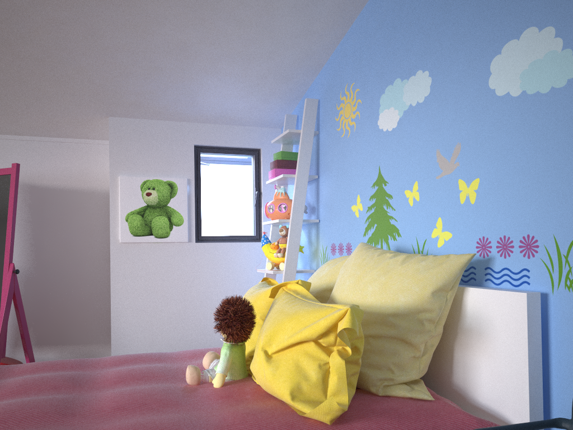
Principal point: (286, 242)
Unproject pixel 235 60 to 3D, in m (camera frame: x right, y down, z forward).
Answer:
(-0.29, -1.03, 2.81)

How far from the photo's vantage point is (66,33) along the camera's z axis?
2.46m

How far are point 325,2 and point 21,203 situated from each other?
2439mm

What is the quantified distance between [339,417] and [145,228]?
2.29m

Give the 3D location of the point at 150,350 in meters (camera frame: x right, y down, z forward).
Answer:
(-0.92, 0.73, 3.35)

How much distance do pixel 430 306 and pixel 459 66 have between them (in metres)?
0.89

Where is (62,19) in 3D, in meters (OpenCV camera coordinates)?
(-1.07, -1.06, 2.37)

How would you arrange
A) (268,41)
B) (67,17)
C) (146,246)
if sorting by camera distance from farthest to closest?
(146,246)
(268,41)
(67,17)

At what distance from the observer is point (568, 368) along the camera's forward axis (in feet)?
4.55

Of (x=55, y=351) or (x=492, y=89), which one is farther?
(x=55, y=351)

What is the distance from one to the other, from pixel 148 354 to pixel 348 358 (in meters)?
1.15

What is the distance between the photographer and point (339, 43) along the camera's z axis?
9.01 feet

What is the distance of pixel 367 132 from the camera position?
245 centimetres

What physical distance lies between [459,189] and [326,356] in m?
0.81

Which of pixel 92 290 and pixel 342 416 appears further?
pixel 92 290

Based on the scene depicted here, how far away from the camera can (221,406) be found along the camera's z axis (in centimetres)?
154

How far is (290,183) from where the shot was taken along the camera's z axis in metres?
3.24

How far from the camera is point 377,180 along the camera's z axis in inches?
93.2

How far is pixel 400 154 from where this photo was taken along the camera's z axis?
7.15ft

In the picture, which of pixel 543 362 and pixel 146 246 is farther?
pixel 146 246

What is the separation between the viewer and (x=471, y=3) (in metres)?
1.74

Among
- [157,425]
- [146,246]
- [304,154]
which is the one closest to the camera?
[157,425]

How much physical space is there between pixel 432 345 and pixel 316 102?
5.97 ft
